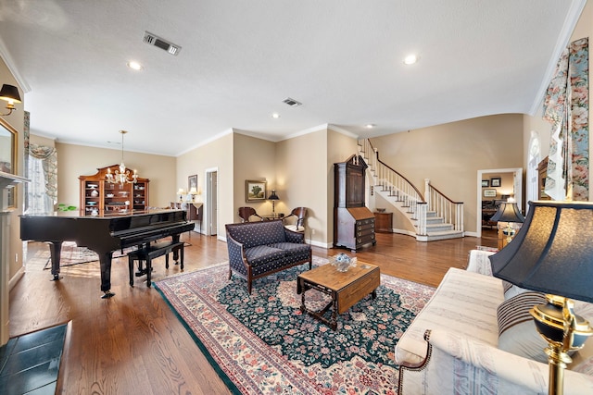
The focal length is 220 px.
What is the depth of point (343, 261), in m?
2.561
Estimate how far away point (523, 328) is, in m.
1.115
